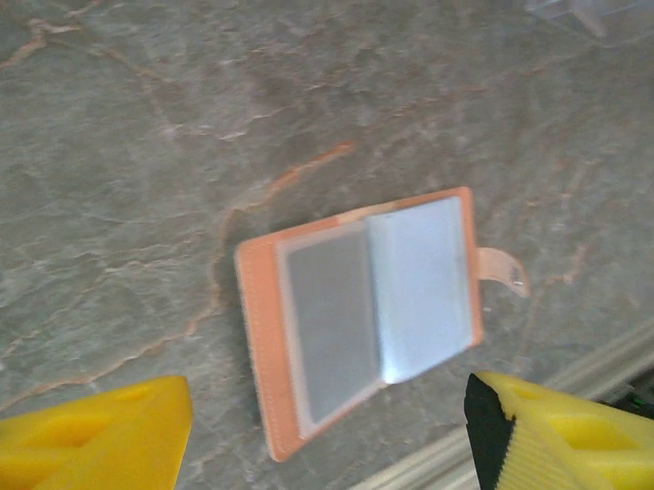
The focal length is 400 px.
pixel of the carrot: Not found.
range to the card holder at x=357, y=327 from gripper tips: 11 cm.
